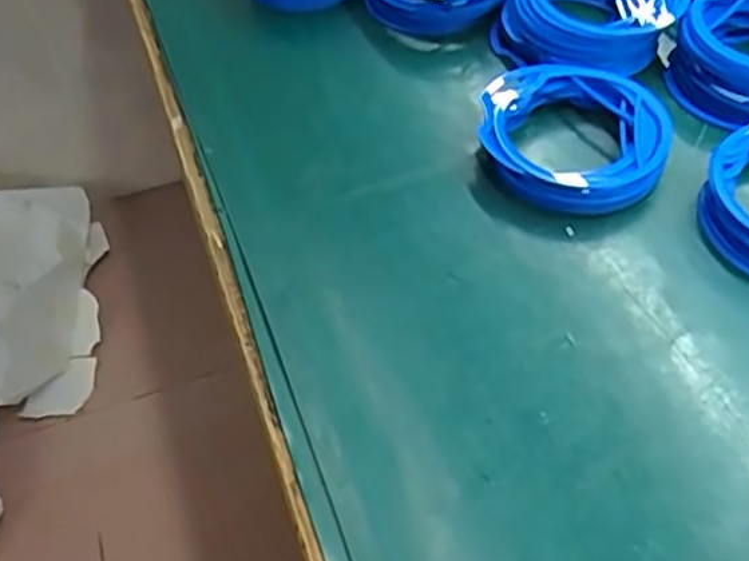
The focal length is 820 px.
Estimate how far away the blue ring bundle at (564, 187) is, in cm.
46.4
